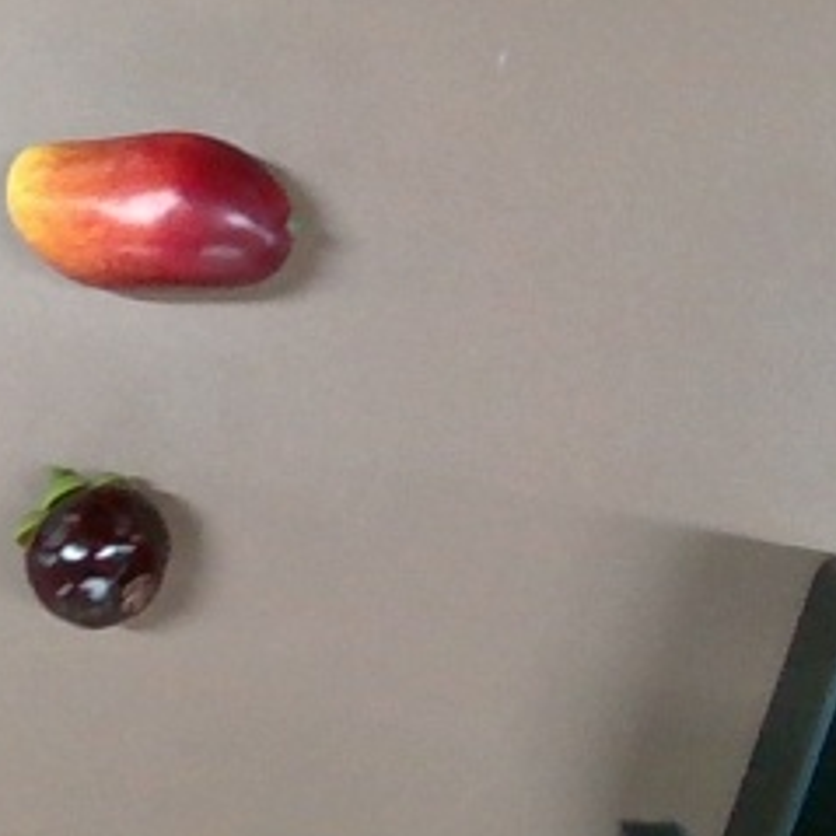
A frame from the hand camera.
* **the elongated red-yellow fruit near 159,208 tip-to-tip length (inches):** 4.4
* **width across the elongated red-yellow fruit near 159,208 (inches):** 2.3
